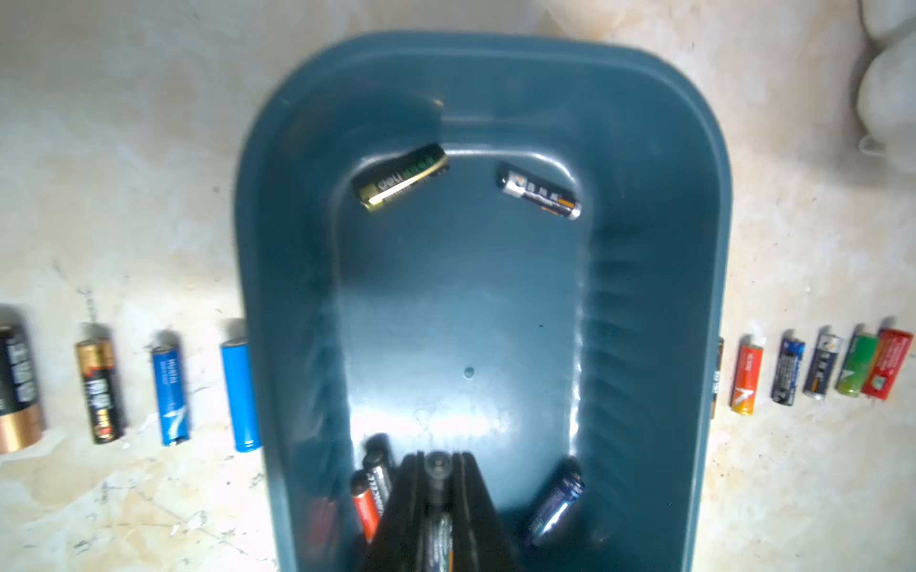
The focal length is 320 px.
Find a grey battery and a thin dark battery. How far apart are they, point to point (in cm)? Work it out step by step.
Grey battery: at (520, 185), depth: about 15.5 cm
Thin dark battery: at (793, 346), depth: about 21.1 cm
Offset in the image plane: about 21.1 cm
Depth offset = 21.1 - 15.5 = 5.6 cm
Distance = sqrt(offset in the image plane^2 + depth offset^2) = sqrt(21.1^2 + 5.6^2) = 21.8 cm
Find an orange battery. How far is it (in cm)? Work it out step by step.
Location: (752, 350)
Edge pixels: (741, 414), (752, 340)
Size in pixels = sqrt((752 - 741)^2 + (414 - 340)^2) = 75 px
True size: about 4.6 cm
Distance = focal length * true size / size in pixels = 320 * 4.6 / 75 = 19.6 cm
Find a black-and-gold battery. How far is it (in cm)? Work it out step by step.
Location: (93, 350)
Edge pixels: (92, 339), (108, 442)
Size in pixels = sqrt((108 - 92)^2 + (442 - 339)^2) = 104 px
True size: about 4.4 cm
Distance = focal length * true size / size in pixels = 320 * 4.4 / 104 = 13.5 cm
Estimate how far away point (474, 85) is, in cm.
10.9
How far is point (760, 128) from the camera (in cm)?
19.0
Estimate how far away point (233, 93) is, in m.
0.136
